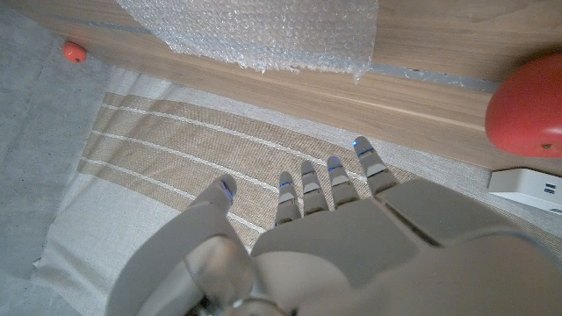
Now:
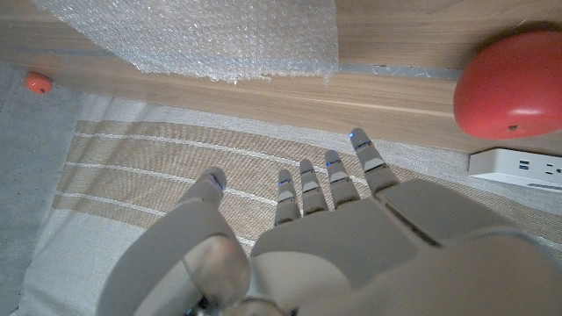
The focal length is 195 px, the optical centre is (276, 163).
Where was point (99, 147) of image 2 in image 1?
[123, 120]
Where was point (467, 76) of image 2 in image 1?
[504, 89]
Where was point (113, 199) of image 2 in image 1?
[133, 171]
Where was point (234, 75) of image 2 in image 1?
[264, 64]
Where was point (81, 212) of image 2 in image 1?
[102, 179]
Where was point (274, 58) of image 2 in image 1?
[306, 51]
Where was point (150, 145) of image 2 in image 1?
[171, 123]
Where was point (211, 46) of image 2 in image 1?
[246, 34]
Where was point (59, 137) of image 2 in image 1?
[88, 106]
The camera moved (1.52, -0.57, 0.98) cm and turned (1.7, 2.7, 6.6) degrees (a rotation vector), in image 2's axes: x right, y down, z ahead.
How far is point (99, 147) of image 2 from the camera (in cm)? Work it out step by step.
In image 1: (123, 120)
Lens distortion: small
Without the rotation = (123, 120) rotated by (-1.7, -2.7, -6.6) degrees = (105, 143)
Parallax in x = 105 - 99 = 6 px, too small to triangulate
Depth by eye ≈ 73.6 cm
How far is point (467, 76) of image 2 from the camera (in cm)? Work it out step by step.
In image 1: (504, 89)
Lens distortion: small, but non-square pixels can throw off triangulation
Depth by eye ≈ 17.1 cm
